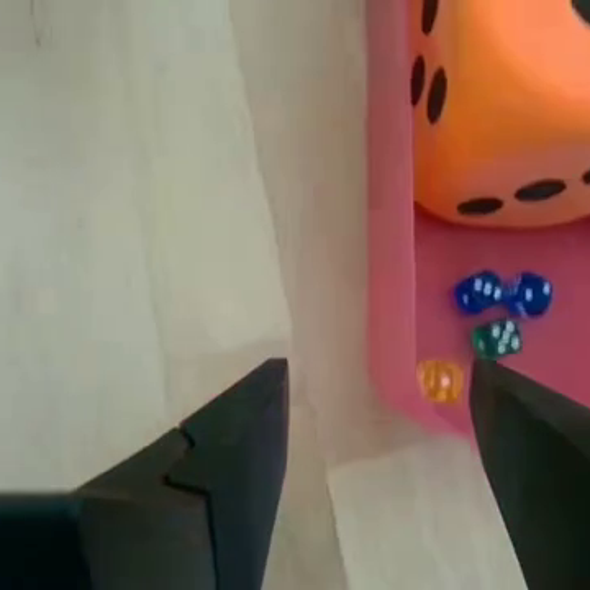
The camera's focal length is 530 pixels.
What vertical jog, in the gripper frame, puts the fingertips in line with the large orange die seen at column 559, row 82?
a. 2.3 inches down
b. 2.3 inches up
b.
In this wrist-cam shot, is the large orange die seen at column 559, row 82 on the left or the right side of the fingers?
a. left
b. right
b.
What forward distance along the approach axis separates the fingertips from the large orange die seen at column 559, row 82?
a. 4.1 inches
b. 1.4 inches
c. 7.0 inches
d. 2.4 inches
d.
